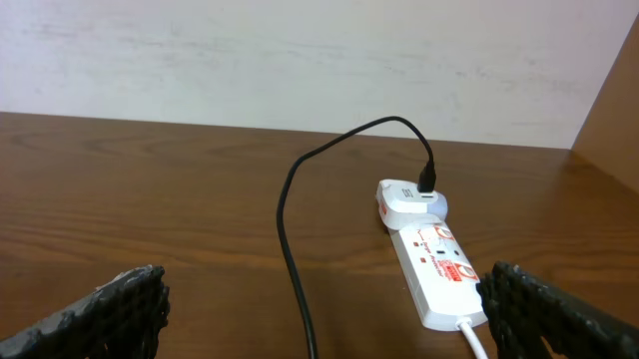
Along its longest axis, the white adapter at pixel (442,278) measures 16.1 centimetres.
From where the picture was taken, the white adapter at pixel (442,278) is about 30.0 centimetres away.
